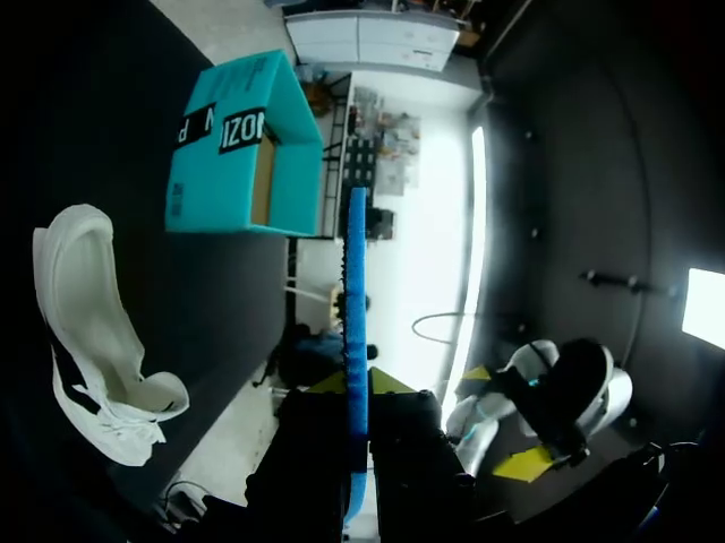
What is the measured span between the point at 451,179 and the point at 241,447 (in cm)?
416.0

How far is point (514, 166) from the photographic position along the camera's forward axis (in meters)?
2.617

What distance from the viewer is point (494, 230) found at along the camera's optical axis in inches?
109.10

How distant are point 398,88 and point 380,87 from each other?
25.7 centimetres

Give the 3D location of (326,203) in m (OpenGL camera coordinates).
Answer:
(-0.483, 0.999, -3.070)

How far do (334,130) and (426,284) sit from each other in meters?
2.545

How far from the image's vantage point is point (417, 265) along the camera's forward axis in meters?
3.183

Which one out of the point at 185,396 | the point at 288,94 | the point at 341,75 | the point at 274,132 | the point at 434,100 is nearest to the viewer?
the point at 185,396

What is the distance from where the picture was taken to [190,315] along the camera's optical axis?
338 millimetres

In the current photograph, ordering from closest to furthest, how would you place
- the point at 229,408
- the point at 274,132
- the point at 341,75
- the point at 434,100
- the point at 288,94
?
the point at 288,94 → the point at 274,132 → the point at 229,408 → the point at 341,75 → the point at 434,100

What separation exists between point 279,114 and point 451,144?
3.396 meters

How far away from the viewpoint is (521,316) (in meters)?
2.882

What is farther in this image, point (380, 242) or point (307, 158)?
point (380, 242)

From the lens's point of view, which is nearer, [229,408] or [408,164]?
[229,408]

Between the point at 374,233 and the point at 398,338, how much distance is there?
1.543m

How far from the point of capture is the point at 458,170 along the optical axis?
3042 mm

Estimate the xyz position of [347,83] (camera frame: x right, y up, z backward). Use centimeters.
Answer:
(-21.7, 267.9, -248.3)

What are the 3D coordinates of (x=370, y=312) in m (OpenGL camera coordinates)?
(0.110, -0.480, -3.247)

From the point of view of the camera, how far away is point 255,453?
193.7cm

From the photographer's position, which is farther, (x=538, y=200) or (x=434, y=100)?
(x=434, y=100)

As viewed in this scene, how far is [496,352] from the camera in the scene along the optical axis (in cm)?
295.3

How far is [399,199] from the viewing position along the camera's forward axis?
3067 millimetres

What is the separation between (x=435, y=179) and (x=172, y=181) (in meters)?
3.334
